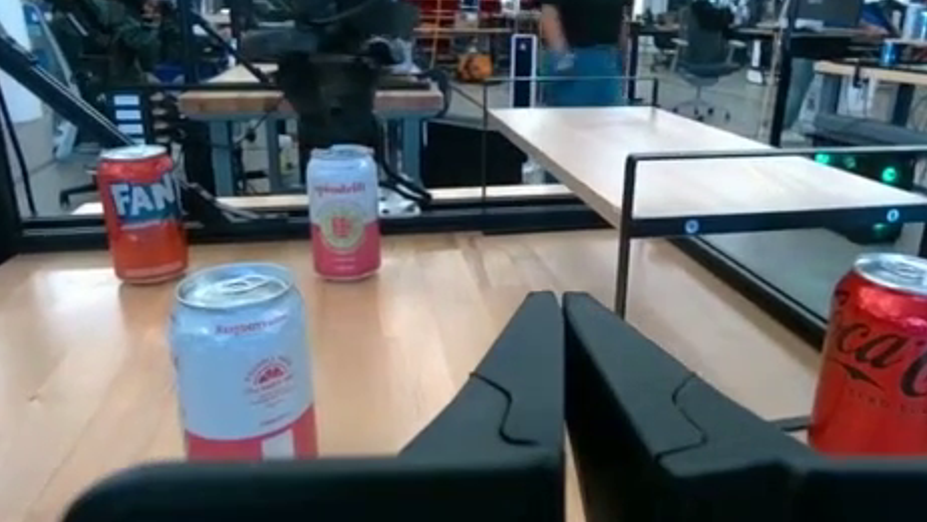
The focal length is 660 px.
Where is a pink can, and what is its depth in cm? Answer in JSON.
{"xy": [340, 169], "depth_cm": 58.4}
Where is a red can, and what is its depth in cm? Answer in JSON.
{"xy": [901, 322], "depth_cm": 31.3}
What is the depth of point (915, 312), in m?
0.312
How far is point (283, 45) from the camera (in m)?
0.512
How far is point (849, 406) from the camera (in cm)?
34.0
